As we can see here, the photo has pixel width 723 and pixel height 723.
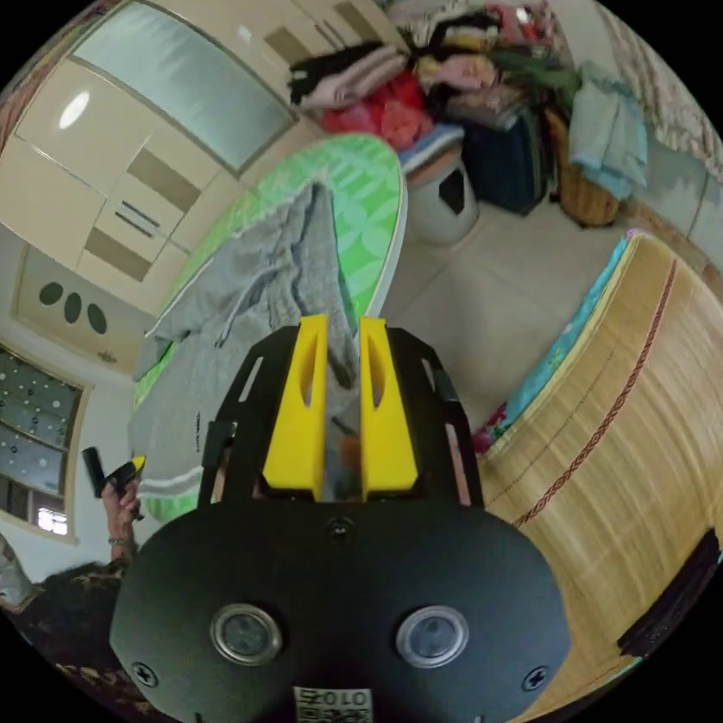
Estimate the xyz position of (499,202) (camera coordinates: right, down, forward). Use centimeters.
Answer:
(95.6, -105.6, 127.2)

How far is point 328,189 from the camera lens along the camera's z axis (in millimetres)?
354

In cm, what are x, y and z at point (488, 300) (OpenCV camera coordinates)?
(72.4, -33.4, 123.6)

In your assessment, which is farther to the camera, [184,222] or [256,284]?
[184,222]

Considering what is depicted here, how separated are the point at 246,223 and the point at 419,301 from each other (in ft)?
3.80

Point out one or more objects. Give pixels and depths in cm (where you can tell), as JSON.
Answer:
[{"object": "sweatpants", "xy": [259, 291], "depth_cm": 33.5}, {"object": "white stool", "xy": [444, 196], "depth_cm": 118.5}, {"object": "straw mat", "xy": [638, 411]}, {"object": "wicker basket", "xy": [587, 196]}, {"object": "table", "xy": [375, 187]}]

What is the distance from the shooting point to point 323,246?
28.4cm

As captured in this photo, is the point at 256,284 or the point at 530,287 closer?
the point at 256,284

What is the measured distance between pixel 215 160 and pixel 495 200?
6.057ft

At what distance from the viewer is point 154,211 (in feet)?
3.18

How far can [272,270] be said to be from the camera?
0.33 meters

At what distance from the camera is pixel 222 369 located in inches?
11.90

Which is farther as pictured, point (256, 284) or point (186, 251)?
point (186, 251)

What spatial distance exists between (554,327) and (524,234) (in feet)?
2.16

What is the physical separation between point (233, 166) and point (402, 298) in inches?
55.70

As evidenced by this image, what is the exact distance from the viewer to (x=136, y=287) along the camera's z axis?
1.19m

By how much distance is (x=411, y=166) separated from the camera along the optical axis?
38.30 inches

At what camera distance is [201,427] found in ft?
0.92
